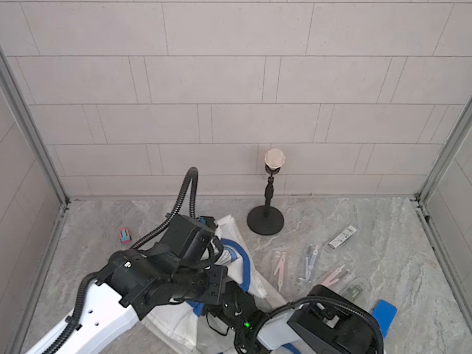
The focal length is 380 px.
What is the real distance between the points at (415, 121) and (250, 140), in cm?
46.0
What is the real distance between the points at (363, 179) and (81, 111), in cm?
86.1
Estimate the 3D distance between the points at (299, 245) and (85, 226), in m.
0.641
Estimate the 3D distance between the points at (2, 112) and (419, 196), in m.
1.244
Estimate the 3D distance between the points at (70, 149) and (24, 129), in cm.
13.6
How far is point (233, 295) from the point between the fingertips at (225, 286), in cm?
6.1
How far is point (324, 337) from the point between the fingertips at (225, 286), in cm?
21.6
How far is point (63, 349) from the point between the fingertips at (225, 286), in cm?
35.4
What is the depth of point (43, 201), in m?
1.139
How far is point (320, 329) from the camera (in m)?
0.599
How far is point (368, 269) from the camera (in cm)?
105.1
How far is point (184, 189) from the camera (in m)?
0.551
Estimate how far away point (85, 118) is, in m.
1.040
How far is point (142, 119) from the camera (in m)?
1.046
